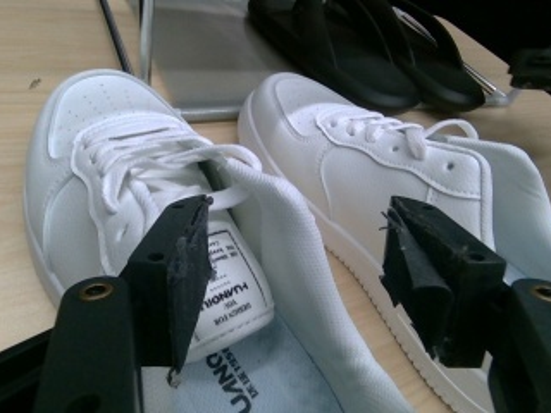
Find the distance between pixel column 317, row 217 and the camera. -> ~24.3 cm.
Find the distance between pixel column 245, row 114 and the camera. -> ~28.6 cm.
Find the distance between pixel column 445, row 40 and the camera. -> ~47.0 cm.
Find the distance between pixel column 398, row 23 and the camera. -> ~42.2 cm.
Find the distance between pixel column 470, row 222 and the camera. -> ~17.0 cm.
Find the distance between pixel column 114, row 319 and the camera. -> ~6.1 cm.
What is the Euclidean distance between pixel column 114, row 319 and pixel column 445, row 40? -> ~52.5 cm.
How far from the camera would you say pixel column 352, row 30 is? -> ~43.7 cm.
